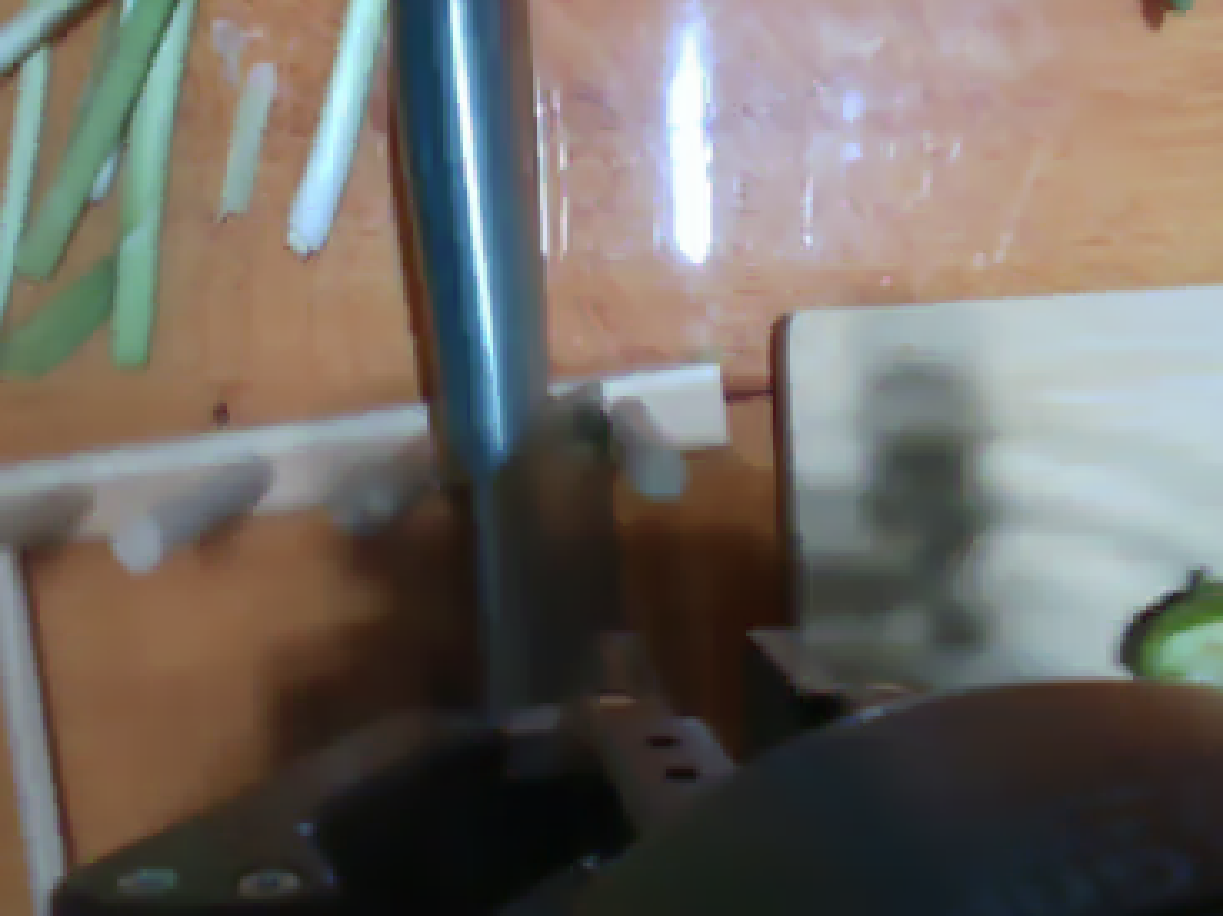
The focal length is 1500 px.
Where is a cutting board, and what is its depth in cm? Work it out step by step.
Location: (1061, 448)
Edges: (1126, 295), (1146, 604)
Size in pixels = √((1146 − 1126)² + (604 − 295)²) = 310 px
Physical size ≈ 7.9 cm
Distance from the camera = focal length × physical size ÷ size in pixels = 1500 × 7.9 ÷ 310 = 38.2 cm
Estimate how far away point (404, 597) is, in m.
0.412
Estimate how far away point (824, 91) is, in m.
0.409
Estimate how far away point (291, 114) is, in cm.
41.9
